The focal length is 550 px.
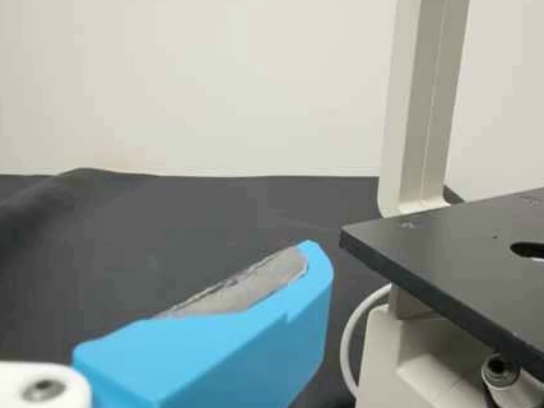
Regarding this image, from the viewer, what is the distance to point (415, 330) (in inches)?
13.97

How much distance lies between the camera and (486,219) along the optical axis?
346 mm

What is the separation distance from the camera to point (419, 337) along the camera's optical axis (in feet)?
1.170

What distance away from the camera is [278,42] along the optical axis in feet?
3.277

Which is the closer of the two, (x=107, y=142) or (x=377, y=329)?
(x=377, y=329)

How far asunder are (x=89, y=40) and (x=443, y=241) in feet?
2.867

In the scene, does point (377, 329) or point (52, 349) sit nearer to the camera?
point (377, 329)

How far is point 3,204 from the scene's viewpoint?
79.9 cm

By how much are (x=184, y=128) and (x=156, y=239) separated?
12.43 inches

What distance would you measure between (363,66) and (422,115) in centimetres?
68.2

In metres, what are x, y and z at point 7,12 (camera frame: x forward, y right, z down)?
(0.985, -0.481, -0.348)

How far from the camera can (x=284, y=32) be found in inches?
39.06

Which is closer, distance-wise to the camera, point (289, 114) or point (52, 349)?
point (52, 349)

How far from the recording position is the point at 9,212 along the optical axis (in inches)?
30.68

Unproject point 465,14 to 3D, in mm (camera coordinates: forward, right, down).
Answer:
(355, 122, -120)

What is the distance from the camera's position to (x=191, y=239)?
81.7 cm

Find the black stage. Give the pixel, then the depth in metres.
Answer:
[528,265], 0.289 metres

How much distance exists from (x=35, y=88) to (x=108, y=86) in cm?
14.2
